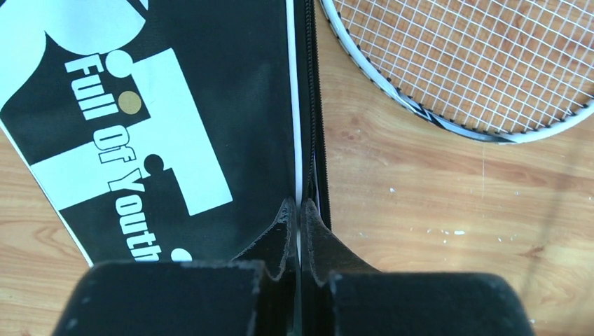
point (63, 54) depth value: 15.4 centimeters
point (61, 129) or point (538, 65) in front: point (61, 129)
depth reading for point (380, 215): 22.4 centimeters
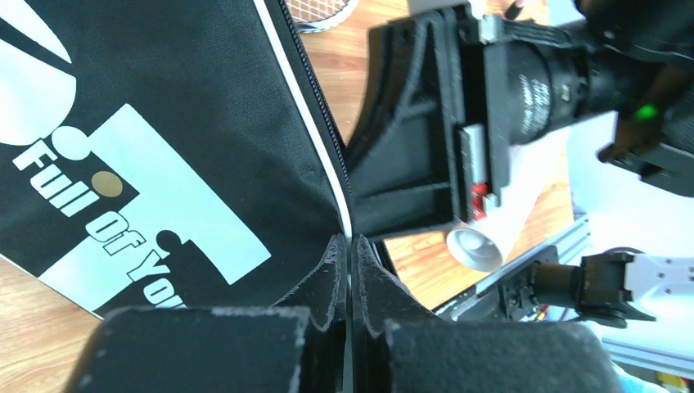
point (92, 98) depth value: 17.1 centimeters
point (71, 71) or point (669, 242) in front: point (71, 71)
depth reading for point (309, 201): 17.4 centimeters
